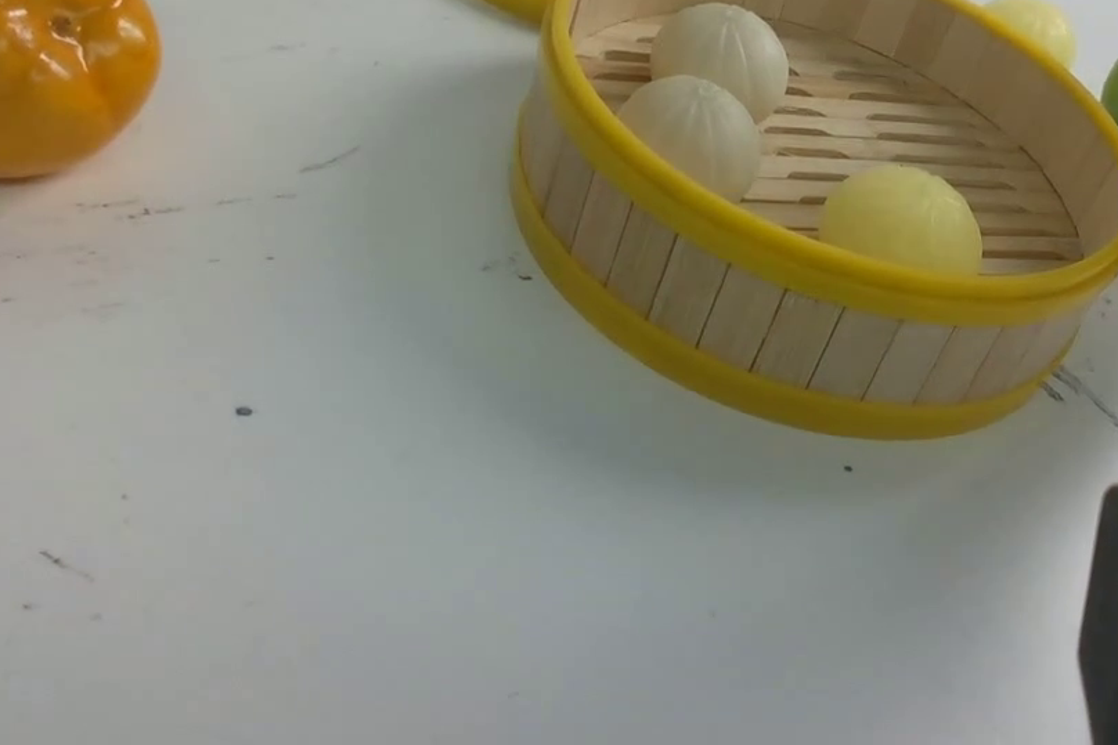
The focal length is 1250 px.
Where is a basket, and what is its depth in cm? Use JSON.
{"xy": [853, 346], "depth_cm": 37.3}
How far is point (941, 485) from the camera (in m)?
0.395
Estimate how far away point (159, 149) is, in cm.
40.8
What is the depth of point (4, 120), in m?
0.346
